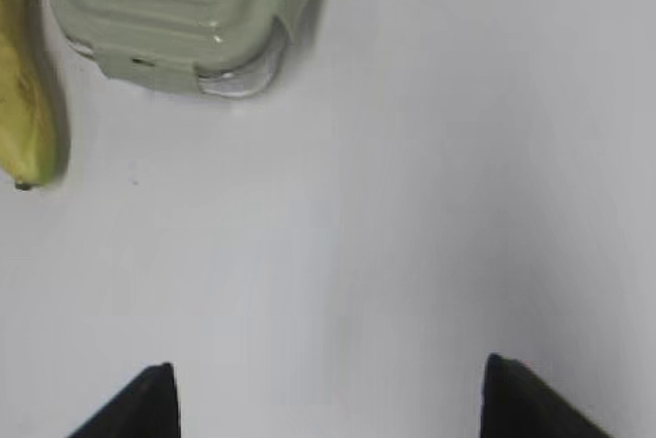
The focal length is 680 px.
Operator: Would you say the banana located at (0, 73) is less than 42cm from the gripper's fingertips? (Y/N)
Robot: Y
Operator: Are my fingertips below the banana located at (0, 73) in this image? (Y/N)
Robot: Y
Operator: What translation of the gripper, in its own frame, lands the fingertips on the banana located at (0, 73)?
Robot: left 14.7cm, up 2.4cm and forward 22.9cm
